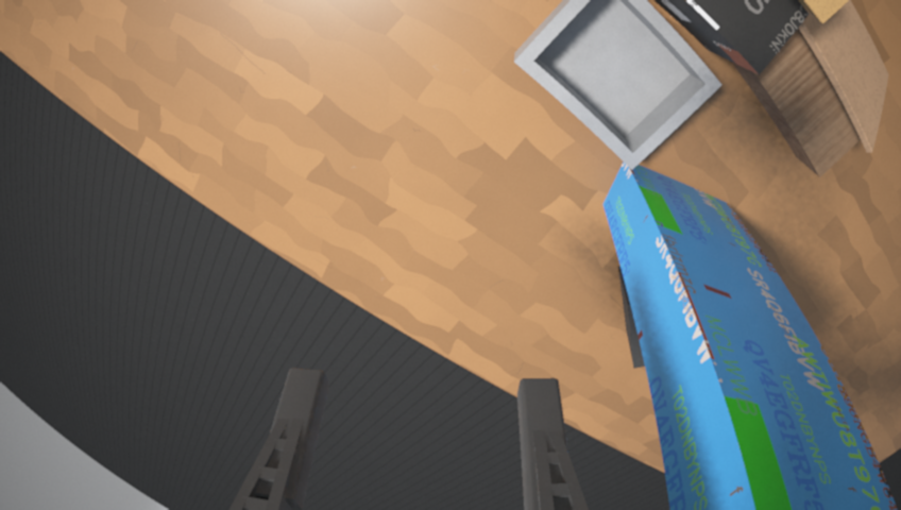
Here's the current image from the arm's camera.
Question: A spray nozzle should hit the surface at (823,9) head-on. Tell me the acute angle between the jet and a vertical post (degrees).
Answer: 17

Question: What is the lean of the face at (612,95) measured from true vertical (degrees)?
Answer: 90

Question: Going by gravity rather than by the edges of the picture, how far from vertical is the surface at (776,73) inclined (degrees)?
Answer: 90

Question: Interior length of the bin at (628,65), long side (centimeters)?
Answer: 7.3

